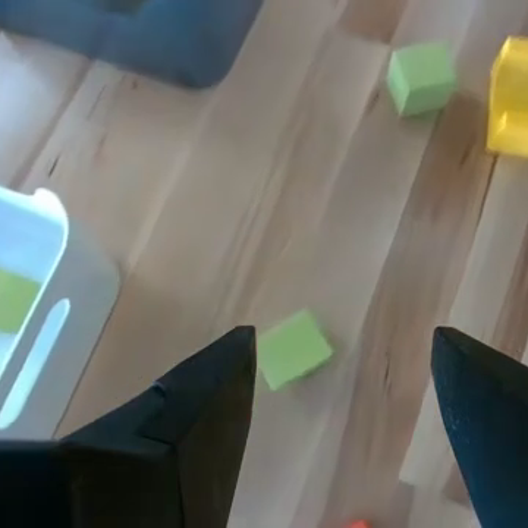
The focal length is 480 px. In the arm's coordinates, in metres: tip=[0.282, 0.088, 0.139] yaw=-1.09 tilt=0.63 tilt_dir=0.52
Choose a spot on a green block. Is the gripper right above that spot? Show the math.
Green block: pixel (294, 348)
Going straight down, the gripper lands at: (336, 383)
Offset right in the picture ≈ -0.023 m
Offset up in the picture ≈ 0.017 m
Picture right, in the arm's axes = (cos(yaw), sin(yaw)) = (cos(-1.09), sin(-1.09)) = (0.462, -0.887)
Picture up, in the arm's axes = (-sin(yaw), cos(yaw)) = (0.887, 0.462)
Move = offset right × picture right + offset up × picture up = -0.023 × (0.462, -0.887) + 0.017 × (0.887, 0.462) = (0.004, 0.028) m
New position = tip + move = (0.282, 0.088) + (0.004, 0.028) = (0.286, 0.116) m
Distance to move = √(0.004² + 0.028²) = 0.028 m
Lined up (within 0.02 m)? 0.028 ≥ 0.02, so no
